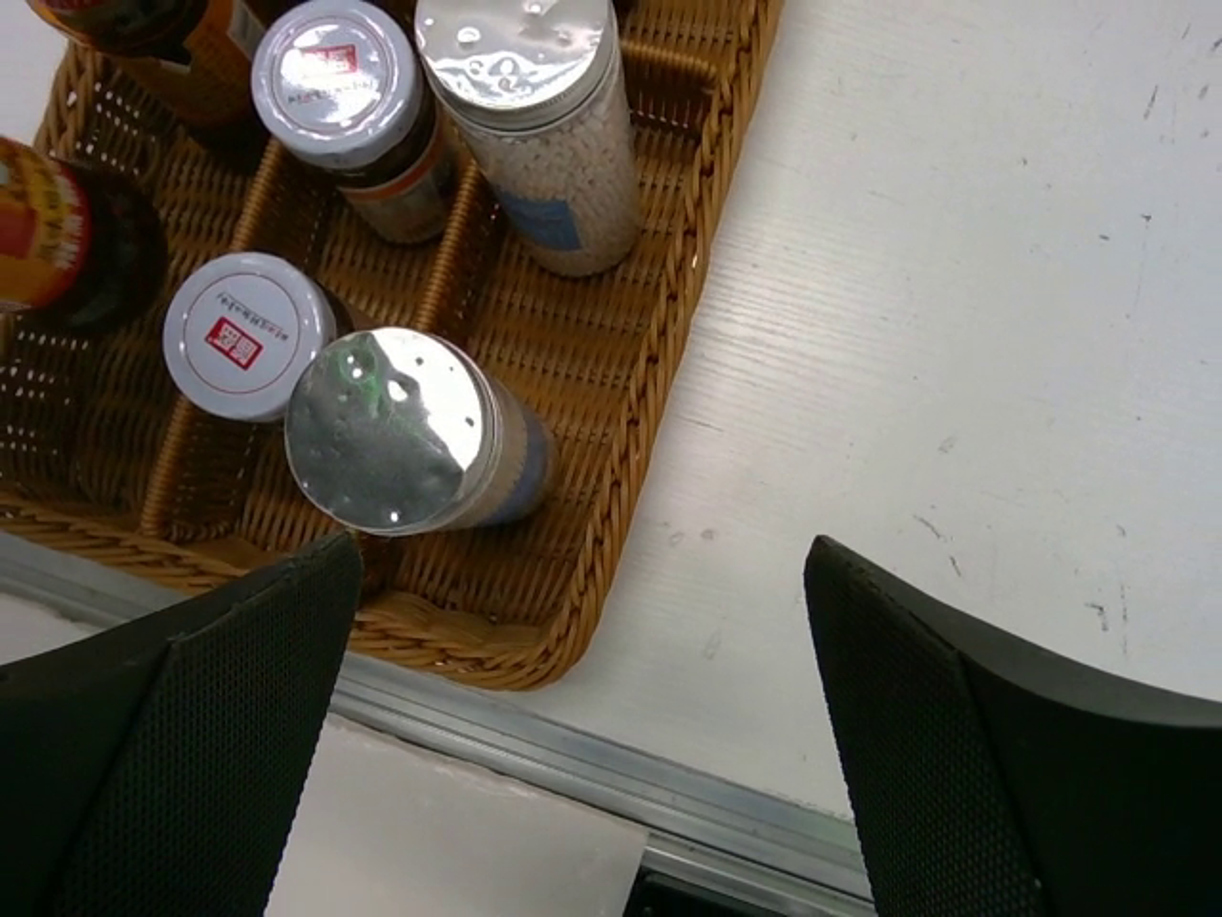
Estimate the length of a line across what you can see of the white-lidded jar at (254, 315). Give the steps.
Real size ≈ 6.1 cm
Edges: (197, 404), (289, 263)
Apparent size = √((289 − 197)² + (404 − 263)²) = 168 px
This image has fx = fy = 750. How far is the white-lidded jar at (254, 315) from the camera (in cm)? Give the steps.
Distance = focal length × real size ÷ apparent size = 750 × 6.1 ÷ 168 = 27.2 cm
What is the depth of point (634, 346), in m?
0.355
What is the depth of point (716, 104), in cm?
30.3
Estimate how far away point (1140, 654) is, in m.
0.339
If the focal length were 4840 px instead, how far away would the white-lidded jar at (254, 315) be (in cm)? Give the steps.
Distance = focal length × real size ÷ apparent size = 4840 × 6.1 ÷ 168 = 175.7 cm
